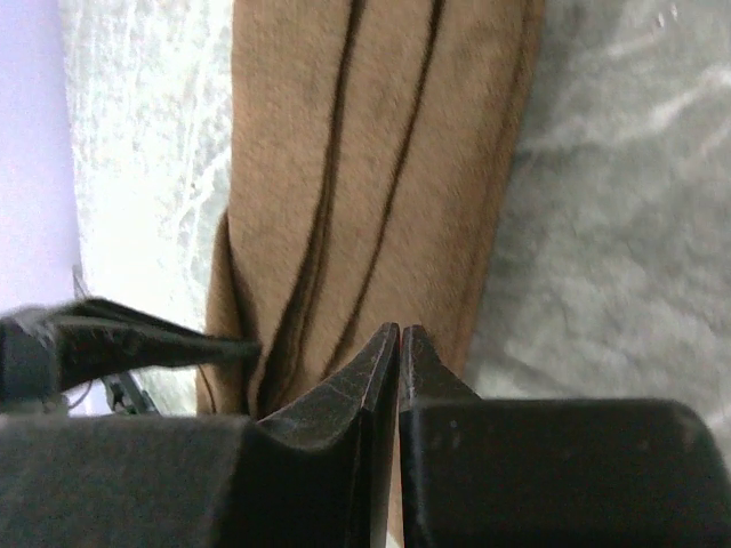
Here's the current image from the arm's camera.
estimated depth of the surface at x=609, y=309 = 0.12m
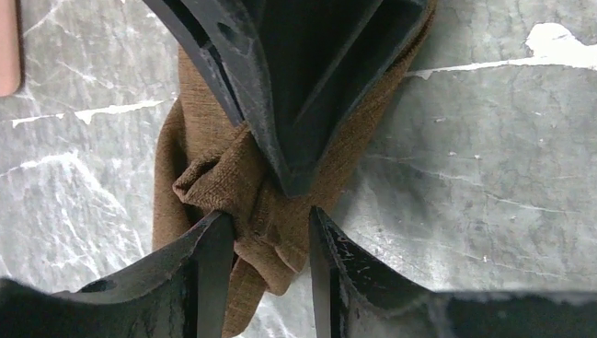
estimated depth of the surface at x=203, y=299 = 0.09m
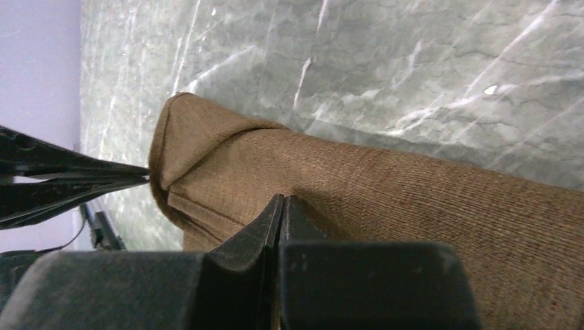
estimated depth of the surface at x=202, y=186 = 0.20m
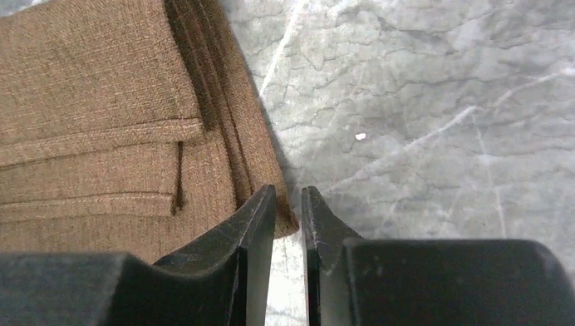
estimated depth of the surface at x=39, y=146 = 0.18m
